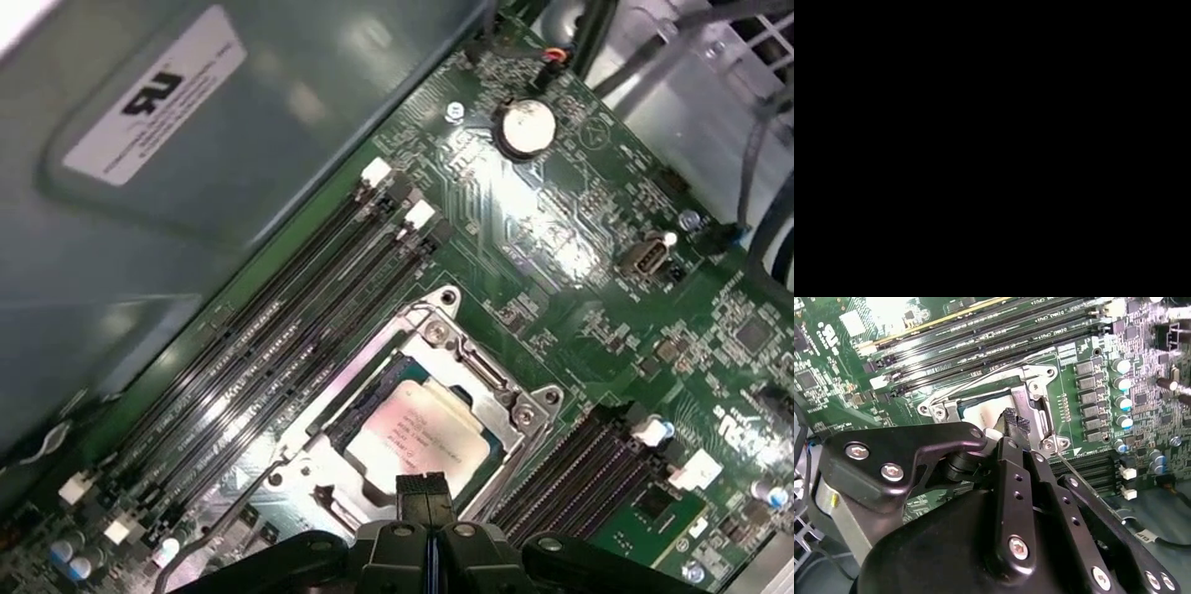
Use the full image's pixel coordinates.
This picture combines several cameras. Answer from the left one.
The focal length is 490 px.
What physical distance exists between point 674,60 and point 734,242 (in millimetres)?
86

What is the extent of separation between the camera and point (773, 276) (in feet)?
0.66

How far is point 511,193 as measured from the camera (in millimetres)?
186

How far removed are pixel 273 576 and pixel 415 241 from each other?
0.383 ft

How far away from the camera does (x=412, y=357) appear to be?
0.18 metres

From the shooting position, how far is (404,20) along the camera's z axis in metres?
0.13

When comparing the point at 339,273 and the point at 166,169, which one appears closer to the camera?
the point at 166,169

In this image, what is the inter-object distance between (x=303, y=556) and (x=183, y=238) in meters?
0.08

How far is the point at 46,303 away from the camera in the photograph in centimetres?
9.1

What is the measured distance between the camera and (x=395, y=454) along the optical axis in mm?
178

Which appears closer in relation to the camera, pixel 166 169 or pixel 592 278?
pixel 166 169

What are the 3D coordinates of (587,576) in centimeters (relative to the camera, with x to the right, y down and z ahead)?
(3.8, 5.5, 9.7)

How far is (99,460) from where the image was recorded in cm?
17.5

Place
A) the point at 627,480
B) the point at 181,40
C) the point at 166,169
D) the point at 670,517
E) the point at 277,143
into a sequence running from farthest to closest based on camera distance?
the point at 627,480
the point at 670,517
the point at 277,143
the point at 166,169
the point at 181,40

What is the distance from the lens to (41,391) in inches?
4.98

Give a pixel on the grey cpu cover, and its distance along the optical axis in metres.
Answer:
(500,378), 0.183 metres

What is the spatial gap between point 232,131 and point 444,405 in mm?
121

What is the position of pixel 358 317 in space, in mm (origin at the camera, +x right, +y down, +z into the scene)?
(-13, 6, 182)
